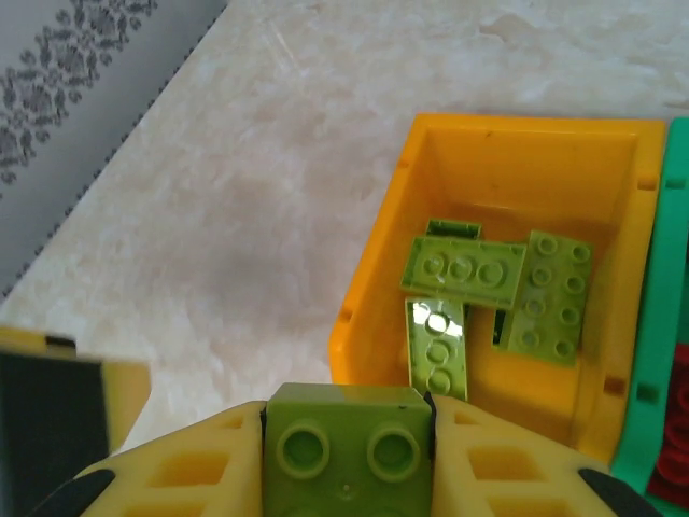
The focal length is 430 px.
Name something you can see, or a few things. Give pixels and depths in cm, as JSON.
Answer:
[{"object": "lime brick", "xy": [347, 432], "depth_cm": 7.9}, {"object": "green bin", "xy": [651, 324], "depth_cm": 15.6}]

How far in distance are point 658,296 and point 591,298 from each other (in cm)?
4.4

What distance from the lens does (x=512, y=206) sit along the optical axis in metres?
0.274

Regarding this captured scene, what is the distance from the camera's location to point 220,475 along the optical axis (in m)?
0.062

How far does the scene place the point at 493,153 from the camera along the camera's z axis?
0.768ft

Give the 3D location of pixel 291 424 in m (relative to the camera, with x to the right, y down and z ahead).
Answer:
(-0.010, 0.030, 0.079)

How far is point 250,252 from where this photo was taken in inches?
13.77

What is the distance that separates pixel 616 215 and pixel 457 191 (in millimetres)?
94

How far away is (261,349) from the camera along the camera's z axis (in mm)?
308

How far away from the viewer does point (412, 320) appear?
24.0 centimetres

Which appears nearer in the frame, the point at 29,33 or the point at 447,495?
the point at 447,495

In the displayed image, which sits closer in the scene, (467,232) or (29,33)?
(467,232)

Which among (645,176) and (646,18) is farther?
(646,18)

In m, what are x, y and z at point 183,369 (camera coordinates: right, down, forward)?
(-0.124, 0.082, 0.325)

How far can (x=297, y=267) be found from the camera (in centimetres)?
32.6

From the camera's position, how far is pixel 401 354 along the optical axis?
258 millimetres

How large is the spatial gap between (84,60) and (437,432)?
59.3 cm

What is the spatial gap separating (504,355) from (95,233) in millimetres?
414
